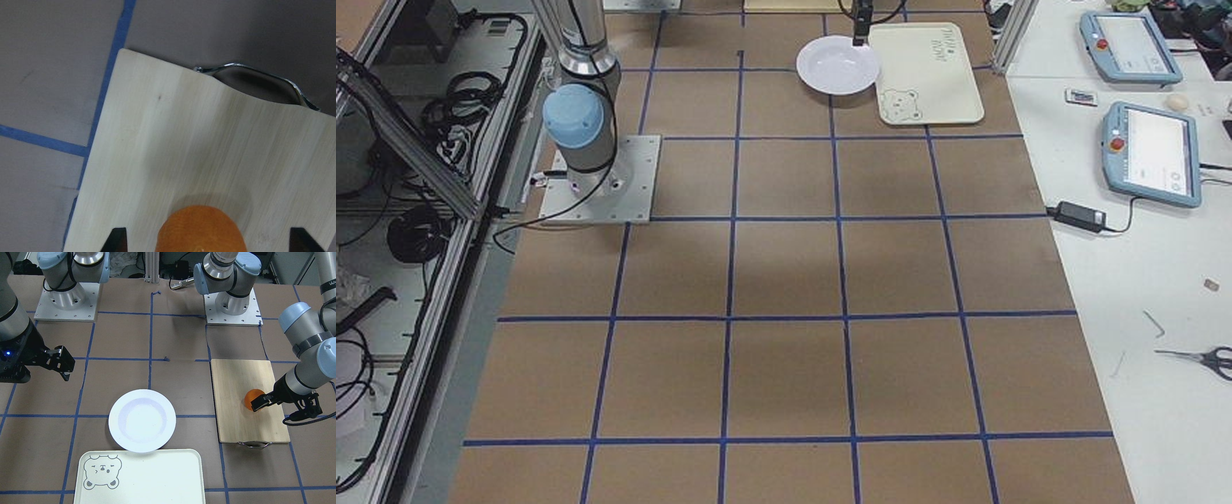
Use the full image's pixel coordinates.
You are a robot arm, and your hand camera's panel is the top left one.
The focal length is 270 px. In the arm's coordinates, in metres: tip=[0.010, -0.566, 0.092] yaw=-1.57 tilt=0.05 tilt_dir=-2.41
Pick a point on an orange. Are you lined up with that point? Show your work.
Orange: pixel (201, 241)
Where the gripper would land: (196, 189)
Offset right in the picture ≈ -0.002 m
Offset up in the picture ≈ -0.017 m
Picture right, in the arm's axes = (cos(yaw), sin(yaw)) = (cos(-1.57), sin(-1.57)) = (0.001, -1.000)
Picture up, in the arm's axes = (-sin(yaw), cos(yaw)) = (1.000, 0.001)
Move = offset right · picture right + offset up · picture up = -0.002 · (0.001, -1.000) + (-0.017) · (1.000, 0.001) = (-0.017, 0.002) m
New position = tip + move = (0.010, -0.566) + (-0.017, 0.002) = (-0.007, -0.564) m
Distance to move = √((-0.017)² + 0.002²) = 0.017 m
Lined up (within 0.02 m)? 0.017 < 0.02, so yes
